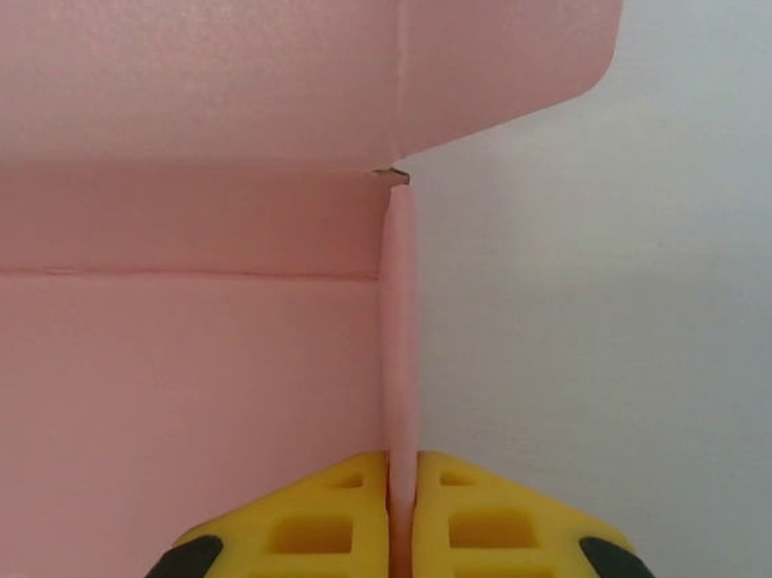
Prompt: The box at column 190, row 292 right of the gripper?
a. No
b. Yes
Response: a.

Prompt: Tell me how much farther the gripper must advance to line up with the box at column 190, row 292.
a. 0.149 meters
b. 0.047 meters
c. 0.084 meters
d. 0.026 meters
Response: b.

